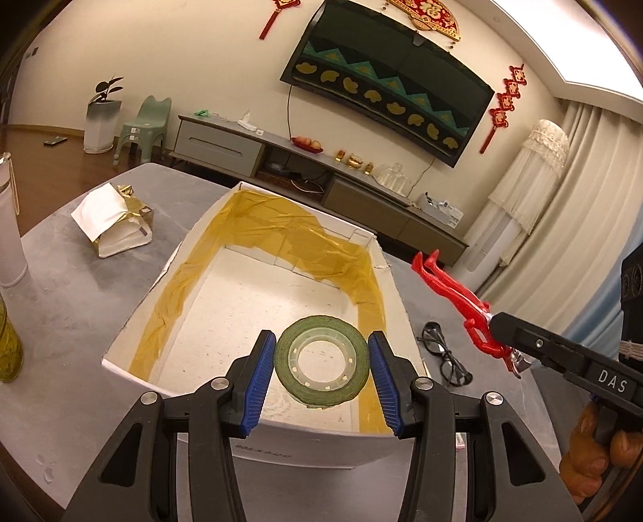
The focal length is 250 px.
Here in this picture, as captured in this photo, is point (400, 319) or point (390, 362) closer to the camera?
point (390, 362)

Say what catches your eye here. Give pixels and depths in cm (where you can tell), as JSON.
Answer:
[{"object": "green tape roll", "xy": [321, 361]}, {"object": "paper bag", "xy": [112, 218], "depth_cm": 24.0}, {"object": "white cardboard box", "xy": [305, 442], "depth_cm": 12.9}]

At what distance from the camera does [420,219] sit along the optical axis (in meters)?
1.609

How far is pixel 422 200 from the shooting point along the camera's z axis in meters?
1.807

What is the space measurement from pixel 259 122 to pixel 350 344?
1.852m

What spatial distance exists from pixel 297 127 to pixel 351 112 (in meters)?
0.405

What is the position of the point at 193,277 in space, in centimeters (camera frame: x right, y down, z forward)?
(-14.6, 0.6, 25.5)

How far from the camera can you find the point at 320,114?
1.498 metres

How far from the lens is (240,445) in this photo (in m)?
0.147

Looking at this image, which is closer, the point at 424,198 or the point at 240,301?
the point at 240,301

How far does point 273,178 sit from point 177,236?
1269 mm

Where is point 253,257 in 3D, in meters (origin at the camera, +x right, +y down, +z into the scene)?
(-0.113, -0.025, 0.403)

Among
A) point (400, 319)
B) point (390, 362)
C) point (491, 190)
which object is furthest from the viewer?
point (491, 190)

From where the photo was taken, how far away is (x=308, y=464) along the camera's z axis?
0.183m

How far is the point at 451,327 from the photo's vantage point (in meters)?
0.521

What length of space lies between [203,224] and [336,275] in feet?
0.811

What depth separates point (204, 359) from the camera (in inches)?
9.19

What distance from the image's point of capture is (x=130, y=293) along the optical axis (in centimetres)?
24.2
